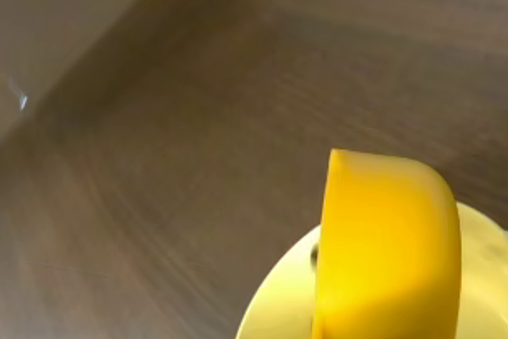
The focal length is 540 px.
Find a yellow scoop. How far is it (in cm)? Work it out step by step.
Position in the image: (389, 243)
Edge pixels: (318, 285), (459, 296)
Apparent size = sqrt((459 - 318)**2 + (296 - 285)**2) = 141 px
True size ~ 2.9 cm
Distance from the camera = focal length * true size / apparent size = 540 * 2.9 / 141 = 11.1 cm
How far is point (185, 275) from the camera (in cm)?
40.3
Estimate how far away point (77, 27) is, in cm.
80.2
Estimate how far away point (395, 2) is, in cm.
45.3
